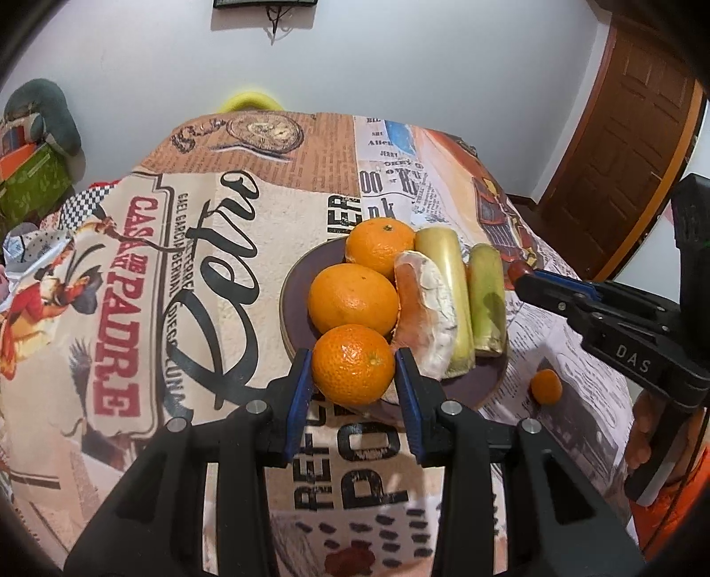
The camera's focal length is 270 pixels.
Measured from the camera, the spot at (135,318) is 7 inches away.
Checking the spot at (533,164) against the spot at (395,512), the one with less depth is the spot at (395,512).
Going straight from the spot at (135,318) to the spot at (158,209) covers 6 inches.
The distance between the camera and the spot at (360,372) comes out to 4 inches.
The spot at (470,82) has a depth from the camera of 41 inches.
The camera depth at the spot at (158,209) is 10 inches.
